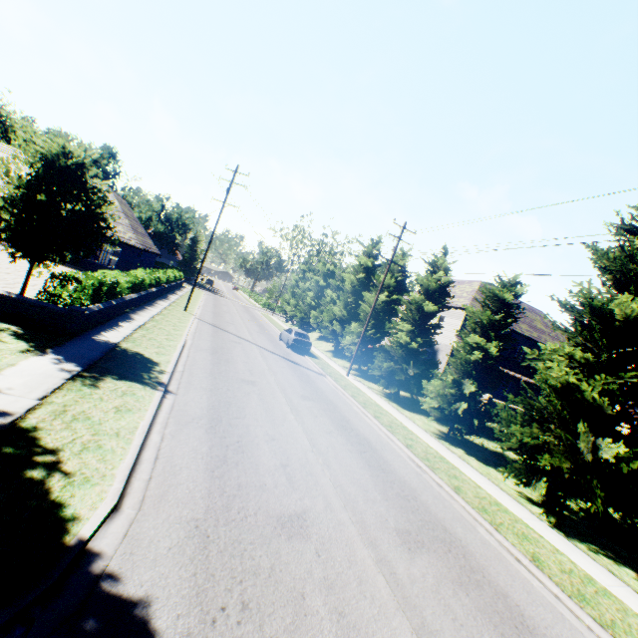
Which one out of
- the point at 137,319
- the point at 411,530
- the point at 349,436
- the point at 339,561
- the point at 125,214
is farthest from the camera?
the point at 125,214

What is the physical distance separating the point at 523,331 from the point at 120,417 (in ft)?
108

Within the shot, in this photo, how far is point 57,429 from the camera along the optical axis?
5.89 metres

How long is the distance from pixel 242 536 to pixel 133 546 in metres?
1.61

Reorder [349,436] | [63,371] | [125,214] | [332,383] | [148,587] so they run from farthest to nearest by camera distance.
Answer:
[125,214] → [332,383] → [349,436] → [63,371] → [148,587]

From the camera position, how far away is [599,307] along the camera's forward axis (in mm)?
11039

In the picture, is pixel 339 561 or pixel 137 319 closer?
pixel 339 561

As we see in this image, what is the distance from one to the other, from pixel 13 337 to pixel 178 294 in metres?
26.4

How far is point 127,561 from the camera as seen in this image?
13.3 feet

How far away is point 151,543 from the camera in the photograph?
4.41 m

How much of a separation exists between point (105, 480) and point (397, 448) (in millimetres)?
9900

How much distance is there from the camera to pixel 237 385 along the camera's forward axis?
12477 millimetres

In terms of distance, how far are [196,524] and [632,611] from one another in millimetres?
9602

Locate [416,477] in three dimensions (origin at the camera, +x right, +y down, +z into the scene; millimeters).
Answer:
(3102, 5042, 10180)

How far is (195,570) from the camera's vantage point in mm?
4270

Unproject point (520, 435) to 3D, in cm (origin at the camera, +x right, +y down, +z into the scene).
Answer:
(725, 417, 1146)

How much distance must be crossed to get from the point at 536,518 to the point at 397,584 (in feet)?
25.2

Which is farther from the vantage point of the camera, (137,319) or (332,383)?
(332,383)

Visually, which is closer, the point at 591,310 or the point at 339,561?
the point at 339,561

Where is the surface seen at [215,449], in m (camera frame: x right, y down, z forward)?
(-2.40, 3.03, 7.43)

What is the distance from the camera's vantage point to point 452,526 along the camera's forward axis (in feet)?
26.1

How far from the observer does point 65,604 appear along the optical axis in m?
3.36

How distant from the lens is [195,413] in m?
8.84
